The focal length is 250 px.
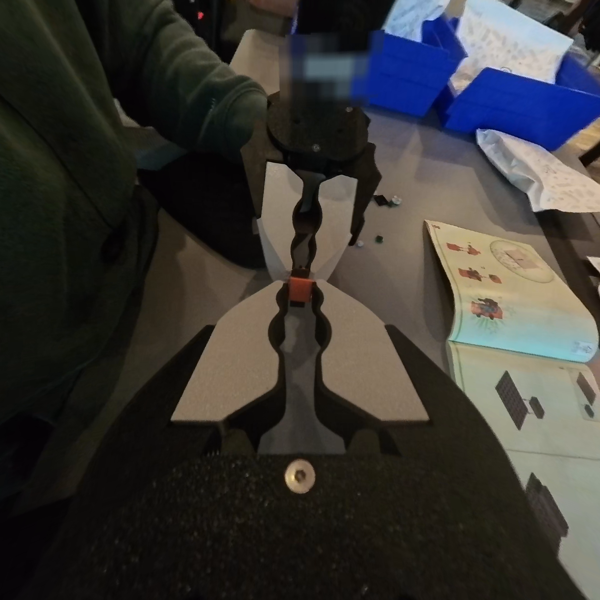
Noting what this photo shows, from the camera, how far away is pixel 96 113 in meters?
0.182

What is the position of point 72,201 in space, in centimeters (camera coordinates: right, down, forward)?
(-15.4, -6.7, 17.0)

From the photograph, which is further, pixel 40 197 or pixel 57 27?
pixel 57 27

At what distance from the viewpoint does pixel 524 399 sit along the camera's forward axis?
26.0 cm

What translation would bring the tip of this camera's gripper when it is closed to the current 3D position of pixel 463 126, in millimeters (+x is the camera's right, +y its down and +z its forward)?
(324, -335, 355)

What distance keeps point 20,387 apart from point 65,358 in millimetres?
26

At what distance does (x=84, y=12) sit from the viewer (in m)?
0.221

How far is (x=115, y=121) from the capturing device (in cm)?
21.9

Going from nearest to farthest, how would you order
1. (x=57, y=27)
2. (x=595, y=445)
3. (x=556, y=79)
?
(x=57, y=27) → (x=595, y=445) → (x=556, y=79)

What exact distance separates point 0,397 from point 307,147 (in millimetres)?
241

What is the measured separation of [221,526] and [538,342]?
0.368m

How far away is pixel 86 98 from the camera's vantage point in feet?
0.572

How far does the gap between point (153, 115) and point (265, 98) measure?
0.469 feet

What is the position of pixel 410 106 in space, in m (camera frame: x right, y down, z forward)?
(0.214, -0.375, 0.487)

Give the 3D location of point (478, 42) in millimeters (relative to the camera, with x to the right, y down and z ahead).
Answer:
(360, -518, 506)

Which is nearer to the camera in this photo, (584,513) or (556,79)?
(584,513)

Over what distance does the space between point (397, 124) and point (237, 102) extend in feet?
1.190

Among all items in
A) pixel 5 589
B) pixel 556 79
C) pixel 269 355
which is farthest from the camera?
pixel 556 79

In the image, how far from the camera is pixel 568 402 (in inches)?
10.54

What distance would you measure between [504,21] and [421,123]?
0.887 feet

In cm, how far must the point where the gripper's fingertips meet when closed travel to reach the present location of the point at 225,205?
19.9

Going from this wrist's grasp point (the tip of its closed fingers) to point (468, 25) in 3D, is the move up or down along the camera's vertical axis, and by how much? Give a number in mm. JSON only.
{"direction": "up", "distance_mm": 533}

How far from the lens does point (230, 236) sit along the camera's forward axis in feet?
0.900

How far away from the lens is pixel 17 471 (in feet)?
0.579

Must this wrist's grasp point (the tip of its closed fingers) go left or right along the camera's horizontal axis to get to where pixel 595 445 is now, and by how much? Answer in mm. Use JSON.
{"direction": "right", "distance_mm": 296}

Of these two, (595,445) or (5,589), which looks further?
(595,445)

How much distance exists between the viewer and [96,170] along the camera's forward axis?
18.7 centimetres
